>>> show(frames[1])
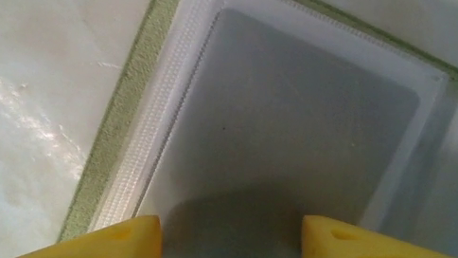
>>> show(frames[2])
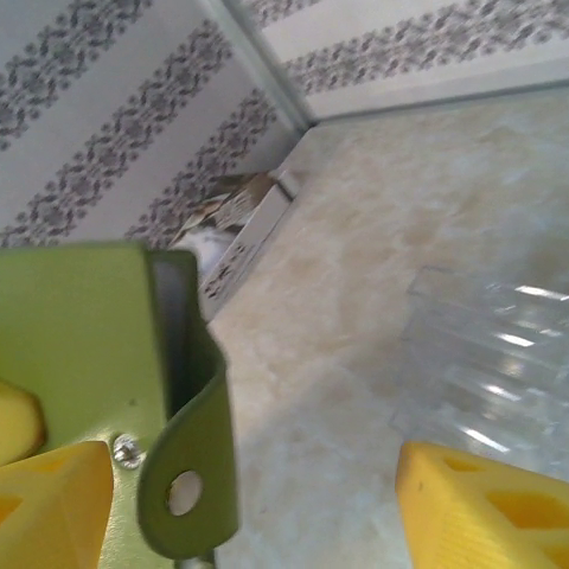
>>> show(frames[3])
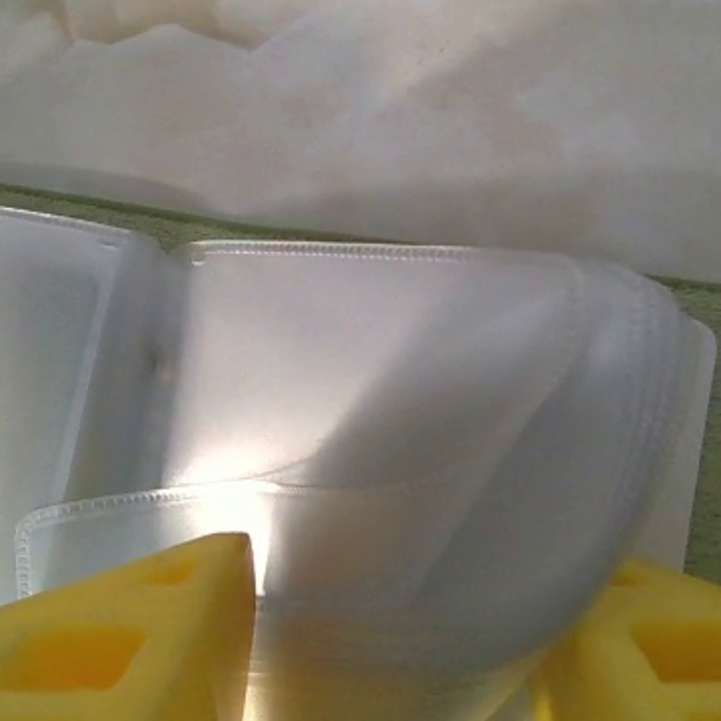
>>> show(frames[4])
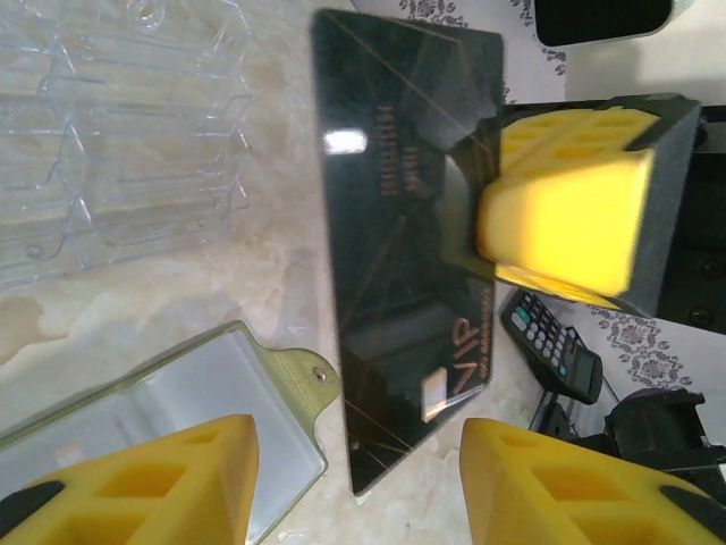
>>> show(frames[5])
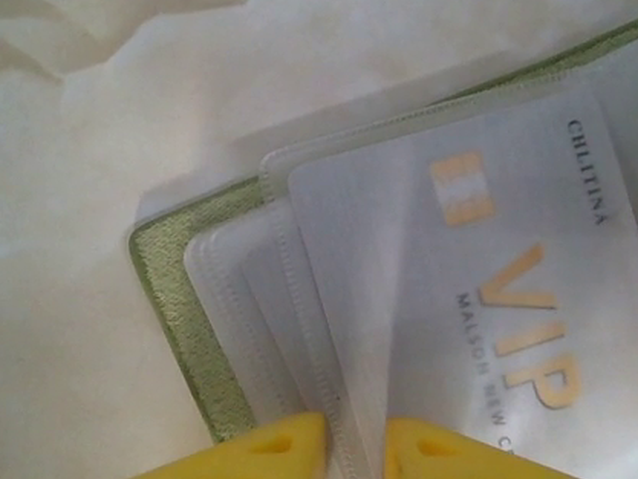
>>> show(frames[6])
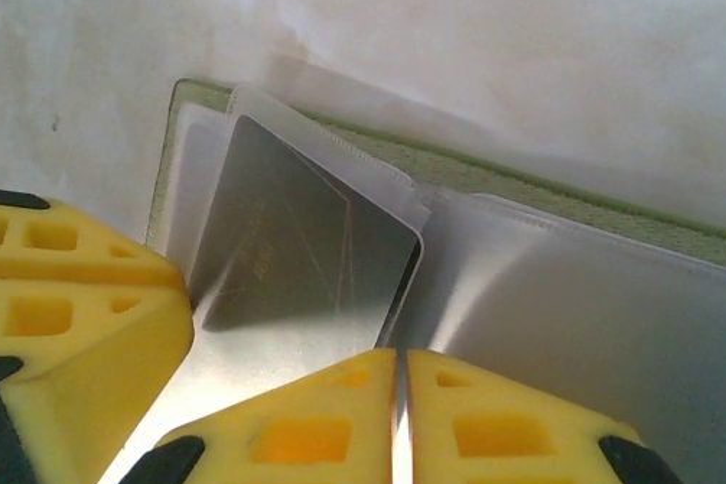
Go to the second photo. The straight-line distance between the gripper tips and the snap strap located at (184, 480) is 2.9 cm.
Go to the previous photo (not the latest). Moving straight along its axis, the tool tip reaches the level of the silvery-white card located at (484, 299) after 1.4 cm.
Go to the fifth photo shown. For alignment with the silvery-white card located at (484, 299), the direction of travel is right.
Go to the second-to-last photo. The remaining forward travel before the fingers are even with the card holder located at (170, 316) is 1.3 cm.
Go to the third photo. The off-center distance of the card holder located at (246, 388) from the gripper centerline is 2.0 cm left.
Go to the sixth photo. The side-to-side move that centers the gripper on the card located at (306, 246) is 2.1 cm left.
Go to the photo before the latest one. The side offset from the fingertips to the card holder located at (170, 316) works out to 3.1 cm left.
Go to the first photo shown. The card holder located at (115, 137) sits 4.0 cm from the gripper's fingertips.
